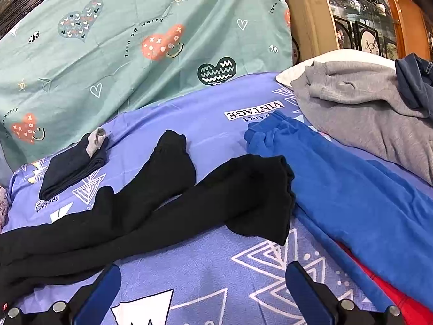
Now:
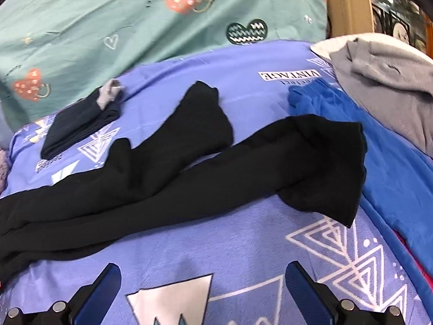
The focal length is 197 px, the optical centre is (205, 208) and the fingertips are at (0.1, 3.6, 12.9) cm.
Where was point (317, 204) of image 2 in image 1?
[255, 230]
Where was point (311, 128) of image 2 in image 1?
[249, 166]
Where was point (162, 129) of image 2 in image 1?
[139, 175]
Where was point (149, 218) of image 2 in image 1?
[127, 249]
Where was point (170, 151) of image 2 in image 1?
[144, 196]
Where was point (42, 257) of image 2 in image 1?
[44, 282]
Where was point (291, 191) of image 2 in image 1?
[236, 221]
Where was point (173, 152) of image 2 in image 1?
[146, 196]
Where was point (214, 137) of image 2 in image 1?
[179, 180]
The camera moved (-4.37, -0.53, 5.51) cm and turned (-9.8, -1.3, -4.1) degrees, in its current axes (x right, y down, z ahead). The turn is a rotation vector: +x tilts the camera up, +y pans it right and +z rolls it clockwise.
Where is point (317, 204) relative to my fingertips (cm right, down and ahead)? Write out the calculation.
Same point in image 1: (255, 230)
Lens distortion: too large to triangulate
Estimated depth: about 16.5 cm
Right of the camera: about 10.6 cm
Down from the camera: about -0.4 cm
From the fingertips = (right, down, depth) - fingertips = (10.6, -0.4, 16.5) - (0.1, 3.6, 12.9) = (10.5, -4.0, 3.6) cm
Between the fingers? no
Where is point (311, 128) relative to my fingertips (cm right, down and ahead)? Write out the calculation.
Same point in image 1: (249, 166)
Lens distortion: too large to triangulate
Estimated depth: about 16.9 cm
Right of the camera: about 10.9 cm
Down from the camera: about -8.2 cm
From the fingertips = (right, down, depth) - fingertips = (10.9, -8.2, 16.9) - (0.1, 3.6, 12.9) = (10.8, -11.8, 4.0) cm
Between the fingers? no
